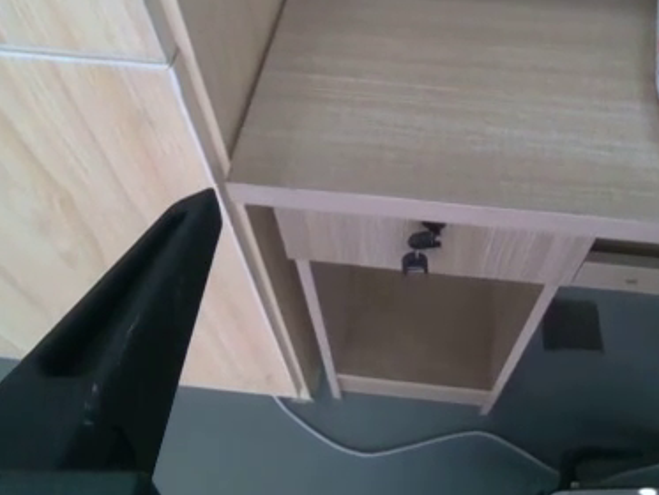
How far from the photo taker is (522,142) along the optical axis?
0.49 meters

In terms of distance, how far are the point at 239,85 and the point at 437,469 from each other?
31.19 inches

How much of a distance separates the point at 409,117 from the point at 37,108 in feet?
0.96

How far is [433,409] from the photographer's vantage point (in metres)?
1.09

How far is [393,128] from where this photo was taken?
0.51 metres

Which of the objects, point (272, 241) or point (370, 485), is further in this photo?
point (370, 485)

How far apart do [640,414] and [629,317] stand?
198 millimetres

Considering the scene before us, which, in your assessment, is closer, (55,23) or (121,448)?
(121,448)

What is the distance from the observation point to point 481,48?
554 millimetres

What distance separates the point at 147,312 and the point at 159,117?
377mm

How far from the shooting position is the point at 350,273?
3.484 ft

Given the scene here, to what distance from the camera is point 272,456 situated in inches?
42.29

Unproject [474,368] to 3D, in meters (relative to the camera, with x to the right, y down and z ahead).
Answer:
(0.249, 0.209, 0.998)

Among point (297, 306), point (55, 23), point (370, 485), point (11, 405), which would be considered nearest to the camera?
point (11, 405)

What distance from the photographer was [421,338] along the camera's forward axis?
102.9cm

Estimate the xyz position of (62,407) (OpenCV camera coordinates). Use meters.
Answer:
(-0.034, 0.021, 0.079)

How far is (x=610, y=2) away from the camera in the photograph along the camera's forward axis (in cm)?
58.4

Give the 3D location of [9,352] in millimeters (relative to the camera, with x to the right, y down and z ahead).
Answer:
(-545, 180, 1066)

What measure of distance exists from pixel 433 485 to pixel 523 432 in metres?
0.19

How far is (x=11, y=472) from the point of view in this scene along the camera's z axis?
0.07 metres

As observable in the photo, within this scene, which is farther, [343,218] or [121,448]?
[343,218]

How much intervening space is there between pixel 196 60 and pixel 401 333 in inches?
28.10

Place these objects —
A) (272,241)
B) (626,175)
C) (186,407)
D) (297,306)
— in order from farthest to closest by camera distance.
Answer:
(186,407) → (297,306) → (272,241) → (626,175)
